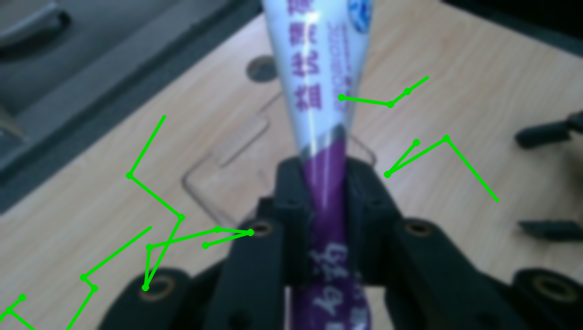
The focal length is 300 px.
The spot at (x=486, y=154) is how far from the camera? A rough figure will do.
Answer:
about 0.31 metres
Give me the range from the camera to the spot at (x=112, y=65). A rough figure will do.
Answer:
about 1.31 metres
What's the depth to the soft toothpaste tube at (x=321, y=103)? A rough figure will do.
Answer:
about 0.09 metres
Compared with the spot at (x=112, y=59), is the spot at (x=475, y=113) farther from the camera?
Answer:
no
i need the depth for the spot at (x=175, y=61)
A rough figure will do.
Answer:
about 1.30 metres
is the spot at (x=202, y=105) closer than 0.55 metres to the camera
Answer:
yes
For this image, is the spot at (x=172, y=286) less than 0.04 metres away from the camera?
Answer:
no
